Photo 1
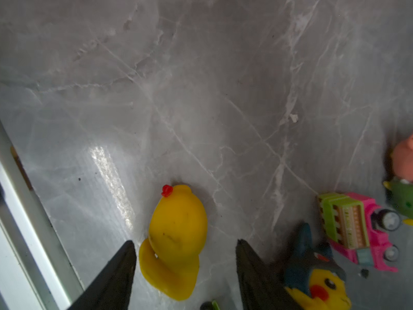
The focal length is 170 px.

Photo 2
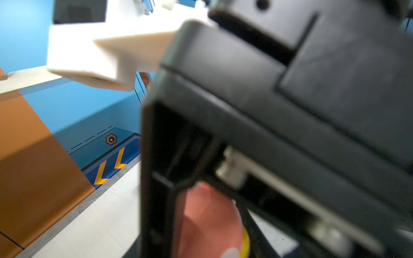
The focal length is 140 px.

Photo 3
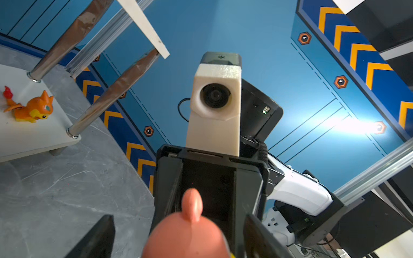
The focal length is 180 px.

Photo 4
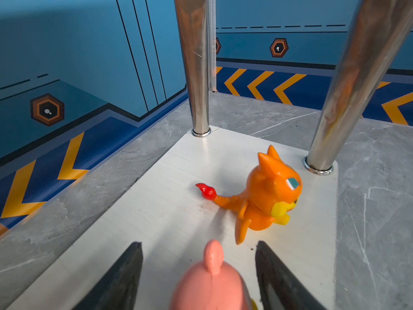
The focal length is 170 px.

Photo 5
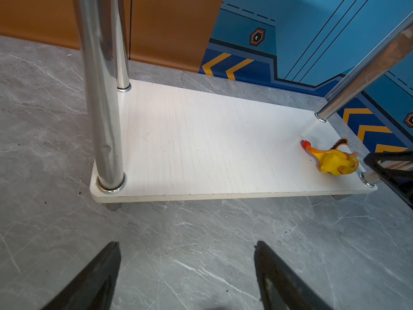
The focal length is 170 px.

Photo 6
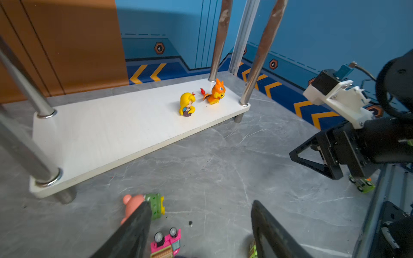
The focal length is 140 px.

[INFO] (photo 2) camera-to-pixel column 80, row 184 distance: 516 millimetres
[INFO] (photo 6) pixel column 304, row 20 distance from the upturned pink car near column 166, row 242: 799 millimetres
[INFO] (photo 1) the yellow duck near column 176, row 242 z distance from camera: 97 millimetres
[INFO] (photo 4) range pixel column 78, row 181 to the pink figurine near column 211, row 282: 333 millimetres
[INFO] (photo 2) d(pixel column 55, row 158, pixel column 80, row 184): 117 millimetres
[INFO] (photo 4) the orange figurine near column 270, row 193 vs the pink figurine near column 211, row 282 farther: the orange figurine
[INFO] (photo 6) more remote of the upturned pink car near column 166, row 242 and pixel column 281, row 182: pixel column 281, row 182
